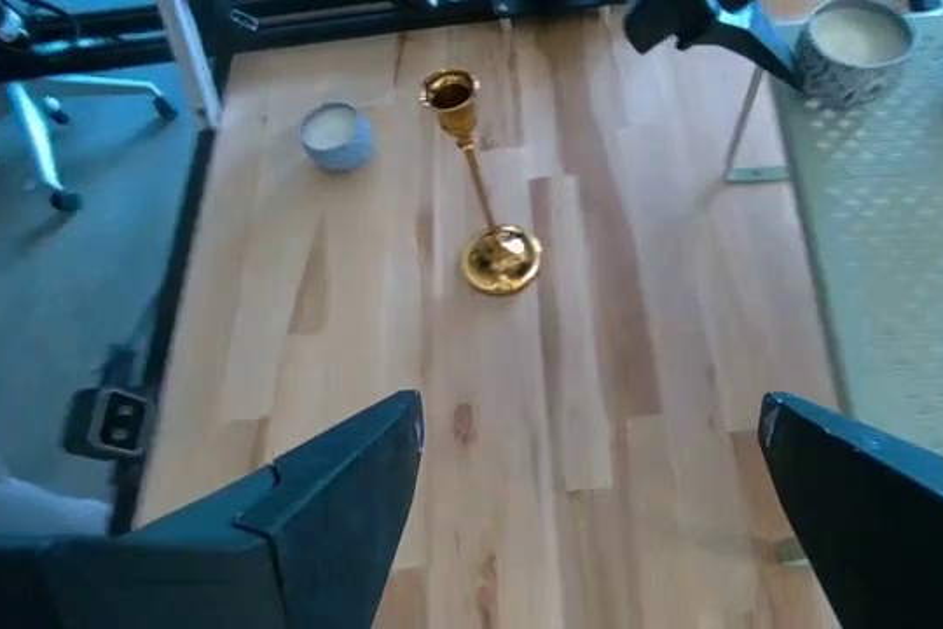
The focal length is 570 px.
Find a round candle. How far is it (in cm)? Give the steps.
Pixel: (858, 35)
Edge pixels: (812, 36), (907, 36)
Size in the image = 907 - 812 = 95 px
True size ≈ 5.2 cm
Distance = focal length × true size / size in the image = 570 × 5.2 / 95 = 31.2 cm
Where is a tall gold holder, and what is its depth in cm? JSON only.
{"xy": [500, 261], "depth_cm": 47.9}
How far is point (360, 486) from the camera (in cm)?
7.7
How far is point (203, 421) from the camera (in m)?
0.453
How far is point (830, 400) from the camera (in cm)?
41.9
